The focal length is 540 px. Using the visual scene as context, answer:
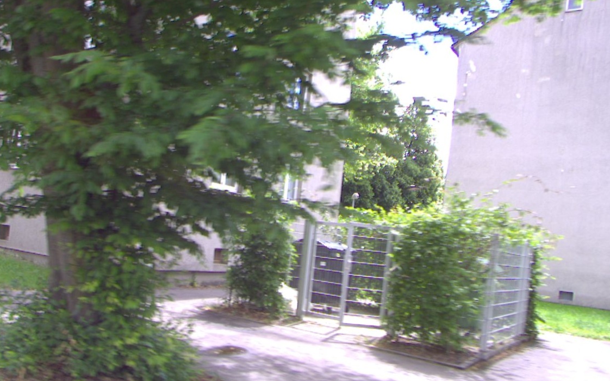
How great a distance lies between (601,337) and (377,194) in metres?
46.6

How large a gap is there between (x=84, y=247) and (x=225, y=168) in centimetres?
122

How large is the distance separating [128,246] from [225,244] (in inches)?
31.5

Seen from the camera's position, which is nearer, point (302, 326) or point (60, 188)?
point (60, 188)

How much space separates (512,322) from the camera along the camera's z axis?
9.63 metres

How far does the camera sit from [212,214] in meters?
3.92

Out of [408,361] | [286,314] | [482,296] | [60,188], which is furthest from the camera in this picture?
[286,314]

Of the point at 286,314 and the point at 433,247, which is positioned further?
the point at 286,314

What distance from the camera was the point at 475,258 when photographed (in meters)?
7.97

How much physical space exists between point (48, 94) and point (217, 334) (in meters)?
4.46

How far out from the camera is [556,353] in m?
9.71

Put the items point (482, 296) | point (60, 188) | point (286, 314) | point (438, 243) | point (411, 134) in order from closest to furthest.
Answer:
point (60, 188) < point (411, 134) < point (438, 243) < point (482, 296) < point (286, 314)

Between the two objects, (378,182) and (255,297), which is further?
(378,182)

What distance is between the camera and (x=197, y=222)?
4548 millimetres

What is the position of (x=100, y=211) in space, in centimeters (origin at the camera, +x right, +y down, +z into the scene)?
(-164, 16, 417)

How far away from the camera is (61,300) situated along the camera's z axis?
13.8 feet

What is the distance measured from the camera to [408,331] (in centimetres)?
762

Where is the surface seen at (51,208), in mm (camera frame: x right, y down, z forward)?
(-1913, 129, 3891)

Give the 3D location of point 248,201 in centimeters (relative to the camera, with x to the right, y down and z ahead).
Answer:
(-47, 9, 445)

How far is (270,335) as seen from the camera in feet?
25.2

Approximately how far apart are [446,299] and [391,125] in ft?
12.0

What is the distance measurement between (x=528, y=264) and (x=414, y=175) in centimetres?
5158

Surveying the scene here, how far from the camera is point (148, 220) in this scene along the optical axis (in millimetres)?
4309
